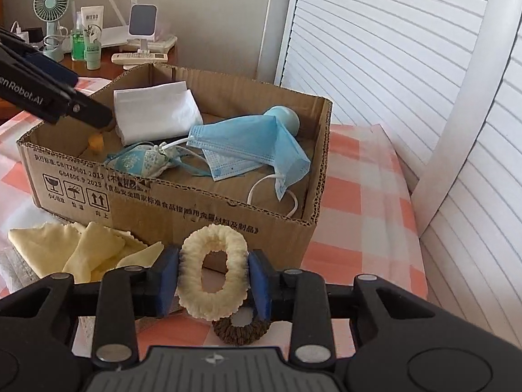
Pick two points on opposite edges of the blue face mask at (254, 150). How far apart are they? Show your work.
Physical size: about 12.3 cm
Edges: (190, 130), (309, 168)
Size in pixels = sqrt((309 - 190)^2 + (168 - 130)^2) = 125 px
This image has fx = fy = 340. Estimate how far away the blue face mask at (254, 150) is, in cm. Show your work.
Distance = focal length * physical size / size in pixels = 340 * 12.3 / 125 = 33.5 cm
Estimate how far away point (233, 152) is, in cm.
34.6
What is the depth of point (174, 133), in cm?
39.0
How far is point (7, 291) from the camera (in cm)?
22.8
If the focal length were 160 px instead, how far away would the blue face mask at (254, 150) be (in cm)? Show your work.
Distance = focal length * physical size / size in pixels = 160 * 12.3 / 125 = 15.7 cm
